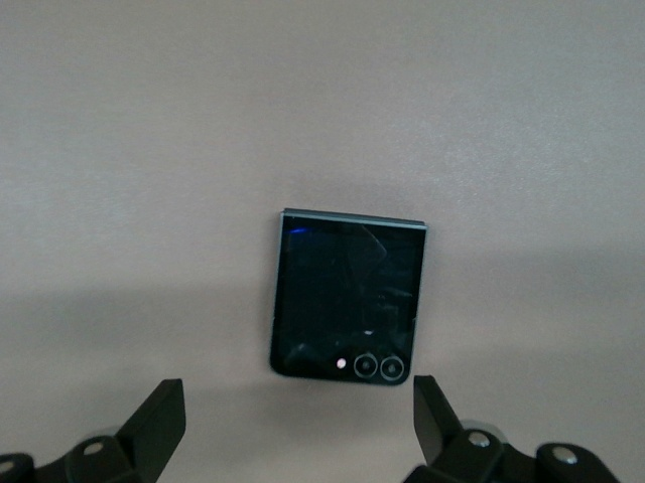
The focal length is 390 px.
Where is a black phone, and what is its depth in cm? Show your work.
Location: (348, 286)
Edges: (339, 379), (355, 214)
Apparent size = sqrt((355 - 339)**2 + (379 - 214)**2) = 166 px
Actual size ~ 8.0 cm
Distance = focal length * actual size / apparent size = 390 * 8.0 / 166 = 18.8 cm
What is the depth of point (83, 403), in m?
0.202
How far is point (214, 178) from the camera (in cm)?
19.9
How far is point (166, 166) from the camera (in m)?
0.199
